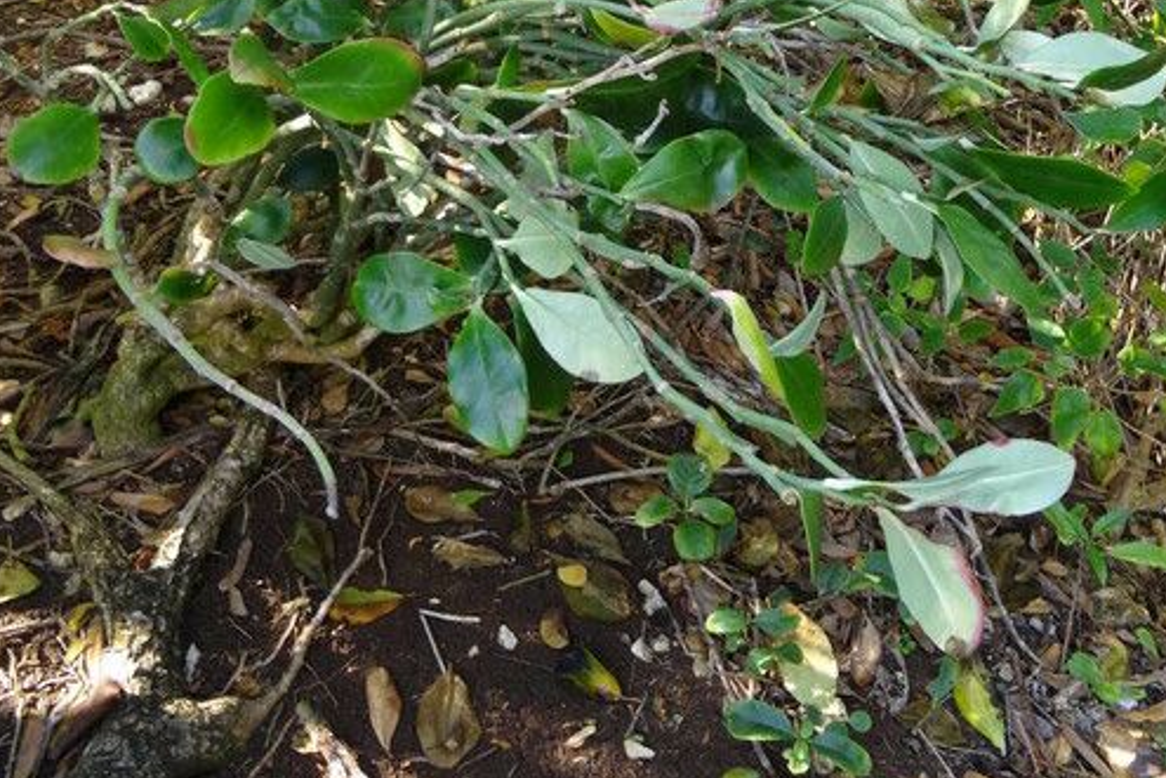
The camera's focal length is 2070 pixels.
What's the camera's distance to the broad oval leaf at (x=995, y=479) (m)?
1.182 m, roughly.
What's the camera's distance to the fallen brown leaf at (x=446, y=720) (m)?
1.635 m, roughly.
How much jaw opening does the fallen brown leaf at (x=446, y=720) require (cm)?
I'd estimate 4.8 cm.
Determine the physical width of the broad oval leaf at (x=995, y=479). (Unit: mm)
41 mm wide.
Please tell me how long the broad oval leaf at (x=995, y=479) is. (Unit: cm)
About 10.5 cm, I think.
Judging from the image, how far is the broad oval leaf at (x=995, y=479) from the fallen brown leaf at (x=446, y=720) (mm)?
About 639 mm.
